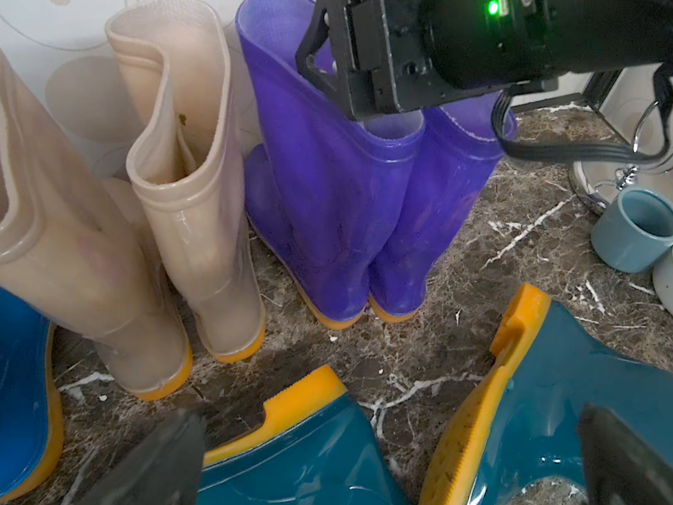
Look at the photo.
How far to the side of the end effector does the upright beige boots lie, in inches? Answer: 6 inches left
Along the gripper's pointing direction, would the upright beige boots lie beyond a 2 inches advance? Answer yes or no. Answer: Yes
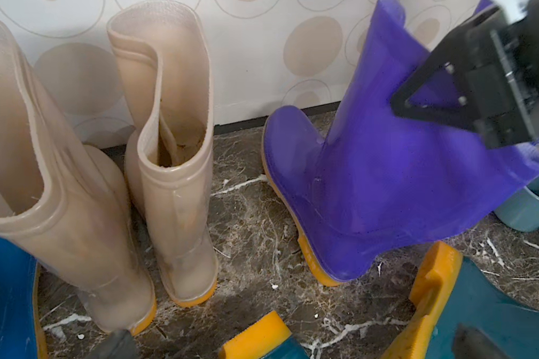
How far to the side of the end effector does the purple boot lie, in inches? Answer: 3 inches right
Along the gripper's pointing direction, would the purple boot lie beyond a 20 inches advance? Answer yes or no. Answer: No
